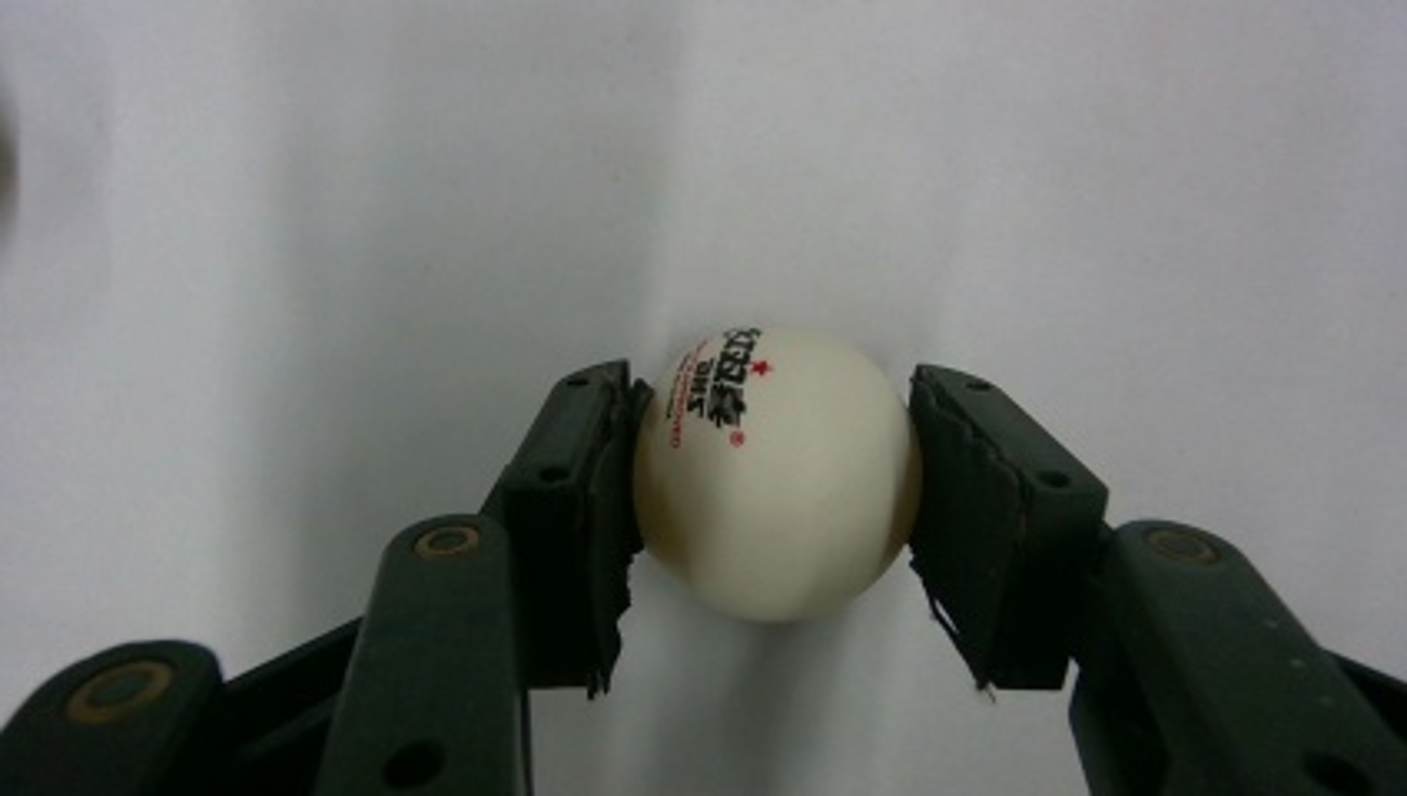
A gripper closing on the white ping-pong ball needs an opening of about 0.032 m.
